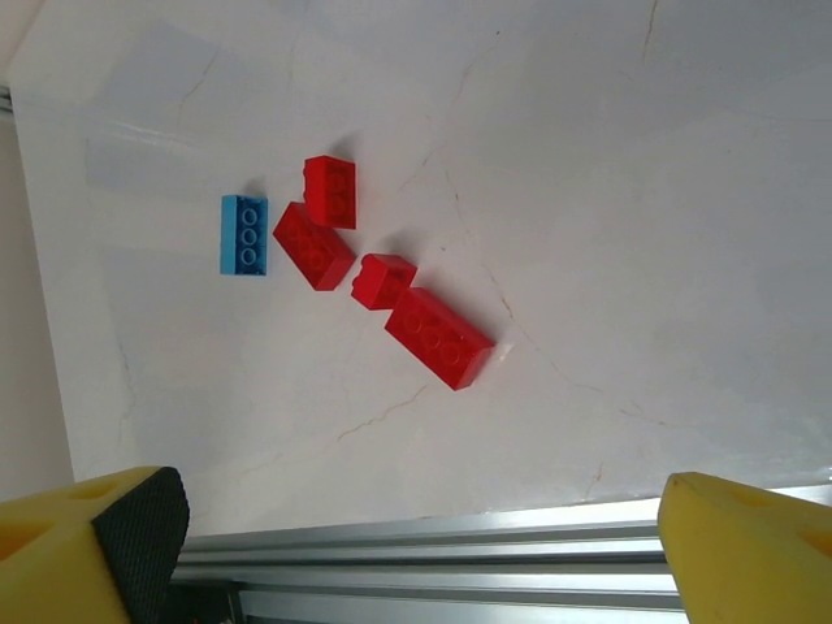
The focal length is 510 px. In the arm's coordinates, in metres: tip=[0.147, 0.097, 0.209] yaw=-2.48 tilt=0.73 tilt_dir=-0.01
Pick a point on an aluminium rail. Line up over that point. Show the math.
Aluminium rail: pixel (429, 540)
Spot straight below the gripper: (646, 367)
Gap right in the image ≈ -0.134 m
Gap up in the image ≈ -0.130 m
Image right, in the arm's axes = (cos(yaw), sin(yaw)) = (cos(-2.48), sin(-2.48)) = (-0.789, -0.614)
Image up, in the arm's axes = (-sin(yaw), cos(yaw)) = (0.614, -0.789)
Move = gap right × image right + gap up × image up = -0.134 × (-0.789, -0.614) + (-0.130) × (0.614, -0.789) = (0.026, 0.185) m
New position = tip + move = (0.147, 0.097) + (0.026, 0.185) = (0.173, 0.282) m
Length of the move = √(0.026² + 0.185²) = 0.187 m
Lined up already (within 0.02 m)? 0.187 ≥ 0.02, so no
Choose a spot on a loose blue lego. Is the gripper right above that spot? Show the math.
Loose blue lego: pixel (245, 234)
Spot straight below the gripper: (646, 367)
Gap right in the image ≈ -0.303 m
Gap up in the image ≈ 0.084 m
Image right, in the arm's axes = (cos(yaw), sin(yaw)) = (cos(-2.48), sin(-2.48)) = (-0.789, -0.614)
Image up, in the arm's axes = (-sin(yaw), cos(yaw)) = (0.614, -0.789)
Move = gap right × image right + gap up × image up = -0.303 × (-0.789, -0.614) + 0.084 × (0.614, -0.789) = (0.291, 0.120) m
New position = tip + move = (0.147, 0.097) + (0.291, 0.120) = (0.438, 0.217) m
Length of the move = √(0.291² + 0.120²) = 0.315 m
Lined up (within 0.02 m)? 0.315 ≥ 0.02, so no
